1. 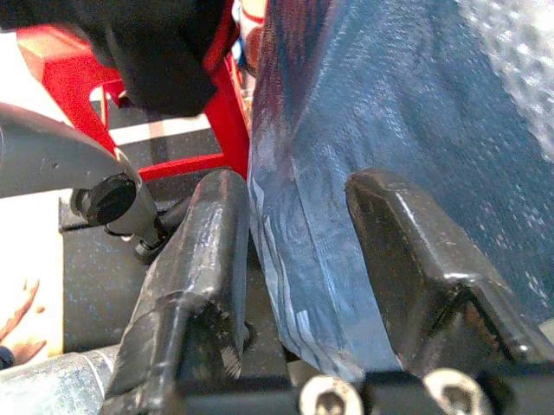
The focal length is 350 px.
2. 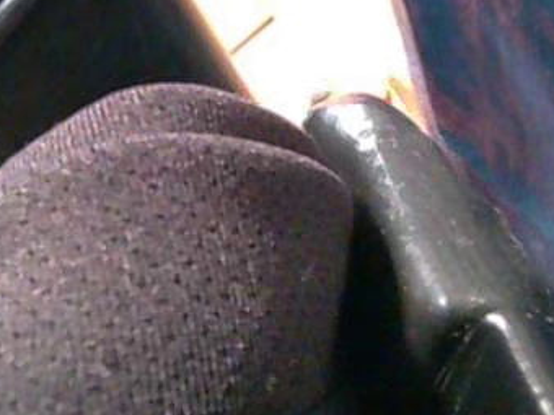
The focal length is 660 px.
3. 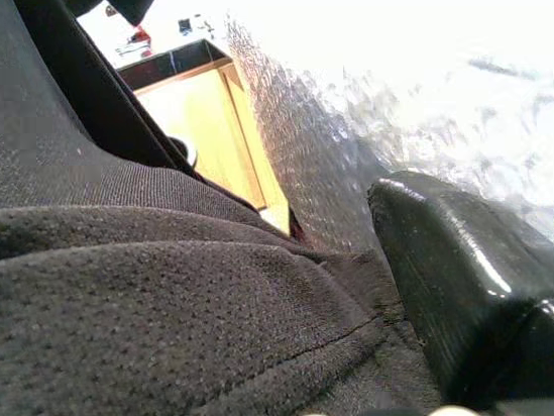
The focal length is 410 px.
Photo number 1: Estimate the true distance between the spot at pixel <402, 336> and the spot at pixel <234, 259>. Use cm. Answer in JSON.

{"answer_cm": 3.8}

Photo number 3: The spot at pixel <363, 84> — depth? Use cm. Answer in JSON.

{"answer_cm": 10.5}

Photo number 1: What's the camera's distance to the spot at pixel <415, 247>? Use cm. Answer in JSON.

{"answer_cm": 6.2}

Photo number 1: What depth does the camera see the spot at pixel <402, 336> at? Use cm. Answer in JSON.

{"answer_cm": 7.2}

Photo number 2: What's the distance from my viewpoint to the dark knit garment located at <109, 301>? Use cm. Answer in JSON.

{"answer_cm": 5.4}

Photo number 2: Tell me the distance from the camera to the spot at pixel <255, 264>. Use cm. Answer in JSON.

{"answer_cm": 5.7}

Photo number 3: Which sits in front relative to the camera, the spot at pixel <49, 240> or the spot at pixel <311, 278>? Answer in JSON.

{"answer": "spot at pixel <49, 240>"}

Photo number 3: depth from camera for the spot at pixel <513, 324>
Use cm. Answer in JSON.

{"answer_cm": 5.9}

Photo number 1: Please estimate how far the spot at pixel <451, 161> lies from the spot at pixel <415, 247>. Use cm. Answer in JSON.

{"answer_cm": 11.0}

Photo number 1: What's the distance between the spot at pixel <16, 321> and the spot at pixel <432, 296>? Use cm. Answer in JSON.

{"answer_cm": 100.2}

